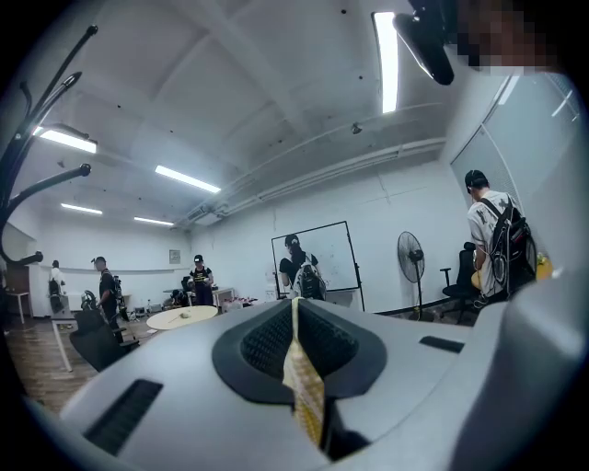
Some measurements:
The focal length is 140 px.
the whiteboard @ [337, 255] distance from viewpoint ... 1.76 m
point [338, 179] distance from viewpoint ... 2.65 m
point [330, 191] distance from viewpoint ... 2.69 m
point [162, 270] distance from viewpoint ... 3.84 m
point [334, 148] distance from viewpoint ... 2.41 m
